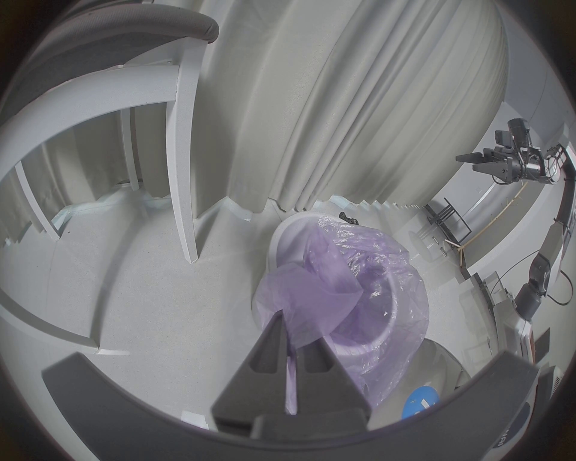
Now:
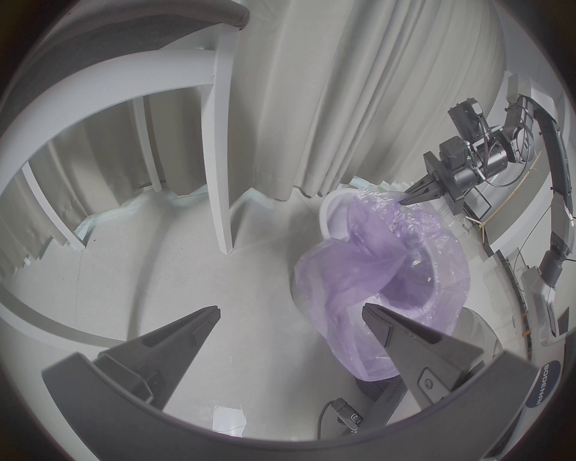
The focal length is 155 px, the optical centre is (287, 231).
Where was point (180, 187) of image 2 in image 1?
[155, 189]
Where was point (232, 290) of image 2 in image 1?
[192, 299]
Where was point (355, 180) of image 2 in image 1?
[334, 198]
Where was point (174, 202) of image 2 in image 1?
[148, 203]
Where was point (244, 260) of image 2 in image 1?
[208, 271]
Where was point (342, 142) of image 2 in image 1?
[321, 160]
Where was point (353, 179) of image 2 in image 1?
[332, 197]
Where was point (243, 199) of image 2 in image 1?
[217, 207]
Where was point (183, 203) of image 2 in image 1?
[157, 205]
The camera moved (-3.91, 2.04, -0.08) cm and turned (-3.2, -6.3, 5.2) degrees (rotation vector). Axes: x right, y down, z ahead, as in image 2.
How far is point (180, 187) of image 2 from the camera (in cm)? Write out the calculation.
In image 1: (155, 189)
Lens distortion: too large to triangulate
Depth by eye ≈ 42.4 cm
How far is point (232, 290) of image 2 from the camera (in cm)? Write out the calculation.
In image 1: (192, 299)
Lens distortion: too large to triangulate
Depth by eye ≈ 33.5 cm
